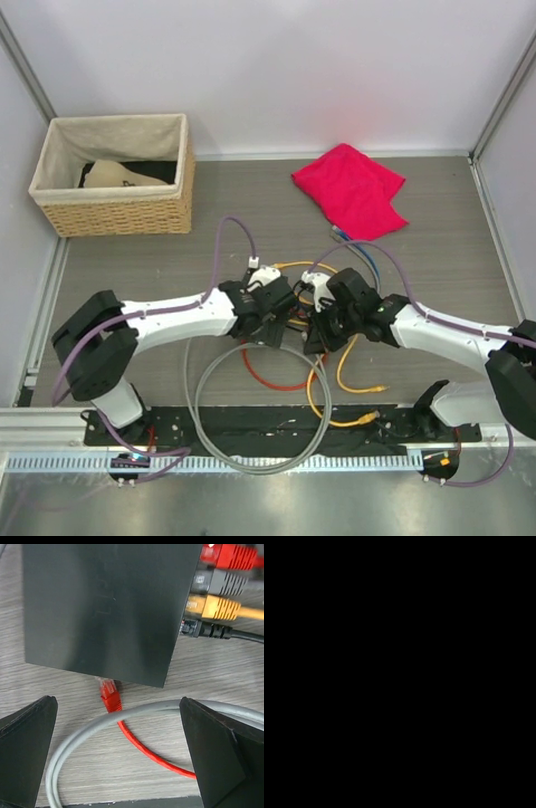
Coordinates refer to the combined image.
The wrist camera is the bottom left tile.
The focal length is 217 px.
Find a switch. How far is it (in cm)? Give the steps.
Location: (107, 605)
Edge pixels: (24, 615), (182, 615)
Size in pixels = 182 - 24 = 158 px
Actual size ≈ 10.1 cm
Depth = focal length × actual size / size in pixels = 217 × 10.1 / 158 = 13.9 cm
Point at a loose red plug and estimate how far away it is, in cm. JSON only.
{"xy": [110, 695], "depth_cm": 17.3}
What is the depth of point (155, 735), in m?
0.20
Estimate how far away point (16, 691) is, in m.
0.19
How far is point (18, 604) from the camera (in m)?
0.16
